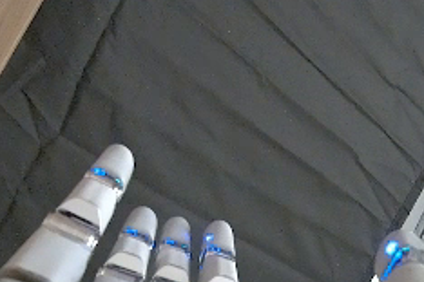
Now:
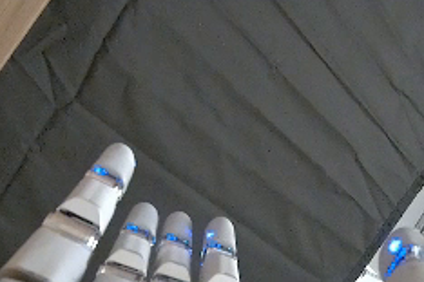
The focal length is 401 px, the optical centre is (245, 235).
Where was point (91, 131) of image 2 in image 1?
[79, 164]
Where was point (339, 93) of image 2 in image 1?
[332, 95]
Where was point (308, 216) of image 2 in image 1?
[313, 224]
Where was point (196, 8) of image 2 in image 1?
[177, 25]
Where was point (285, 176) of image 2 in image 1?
[285, 186]
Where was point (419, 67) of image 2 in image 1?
[412, 60]
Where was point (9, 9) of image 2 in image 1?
out of view
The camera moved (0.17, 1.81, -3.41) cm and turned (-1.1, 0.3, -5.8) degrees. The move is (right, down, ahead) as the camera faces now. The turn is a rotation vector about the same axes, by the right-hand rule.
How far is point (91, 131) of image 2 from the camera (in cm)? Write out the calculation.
Same point in image 1: (79, 164)
Lens distortion: small, but non-square pixels can throw off triangulation
Depth by eye ≈ 71.8 cm
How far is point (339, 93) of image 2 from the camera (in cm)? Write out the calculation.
Same point in image 1: (332, 95)
Lens distortion: small, but non-square pixels can throw off triangulation
Depth by eye ≈ 90.3 cm
